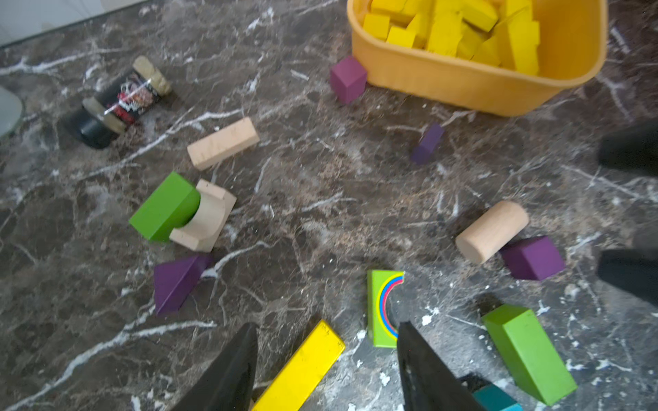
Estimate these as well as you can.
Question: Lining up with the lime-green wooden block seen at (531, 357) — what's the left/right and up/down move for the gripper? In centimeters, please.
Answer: 16.5 to the right, 9.9 down

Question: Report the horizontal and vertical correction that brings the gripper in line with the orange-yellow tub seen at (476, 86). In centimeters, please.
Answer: 15.0 to the right, 8.2 up

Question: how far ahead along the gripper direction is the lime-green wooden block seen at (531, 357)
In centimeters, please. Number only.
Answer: 5.1

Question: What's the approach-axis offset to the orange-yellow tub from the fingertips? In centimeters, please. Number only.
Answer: 19.3

